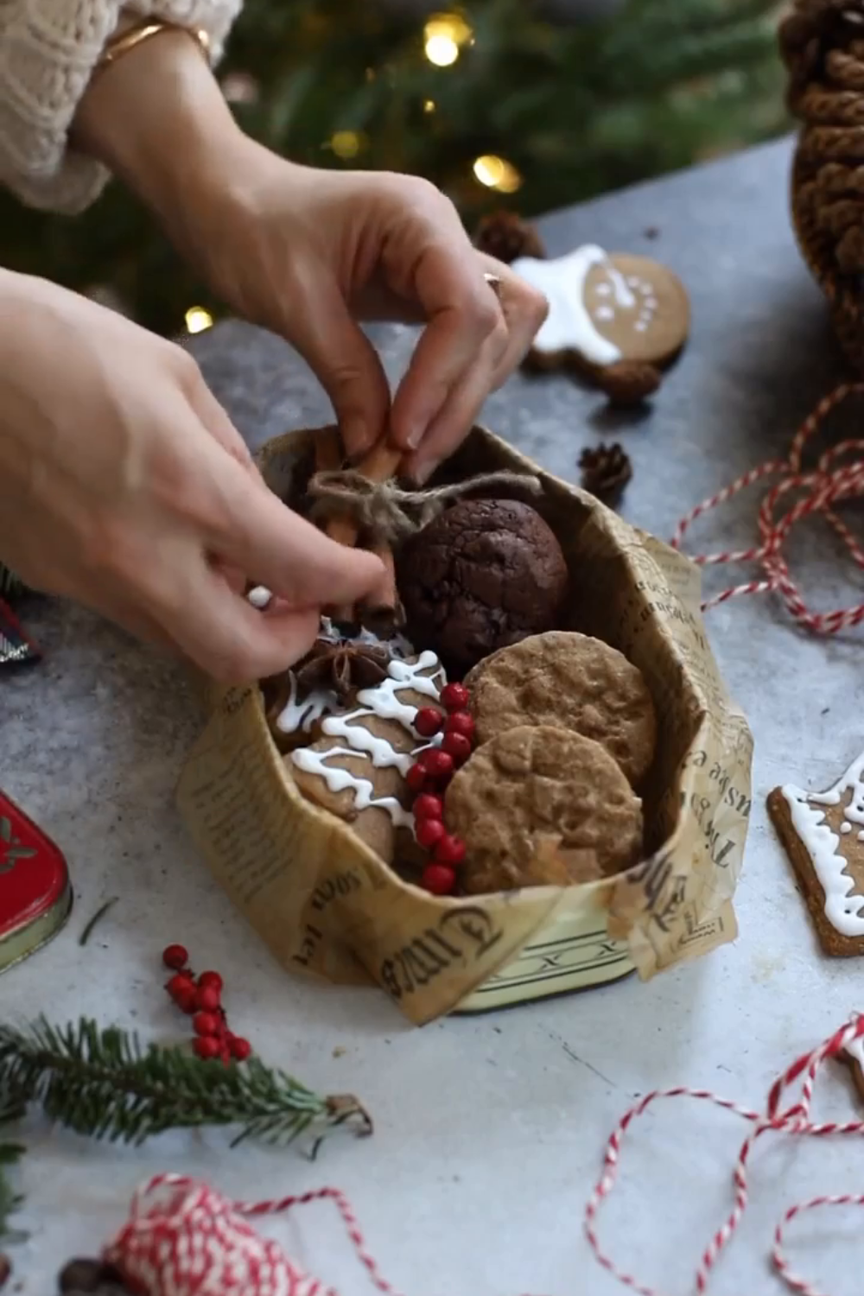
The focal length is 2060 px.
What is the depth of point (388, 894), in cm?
63.1
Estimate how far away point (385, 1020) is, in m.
0.67
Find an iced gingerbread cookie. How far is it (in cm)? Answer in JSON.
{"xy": [371, 753], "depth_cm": 67.7}
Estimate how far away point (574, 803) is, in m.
0.65
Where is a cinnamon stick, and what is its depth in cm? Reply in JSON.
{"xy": [349, 536], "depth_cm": 71.8}
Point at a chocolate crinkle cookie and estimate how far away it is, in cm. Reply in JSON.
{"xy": [543, 813], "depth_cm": 65.3}
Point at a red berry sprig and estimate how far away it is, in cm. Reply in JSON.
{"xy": [436, 783], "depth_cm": 67.6}
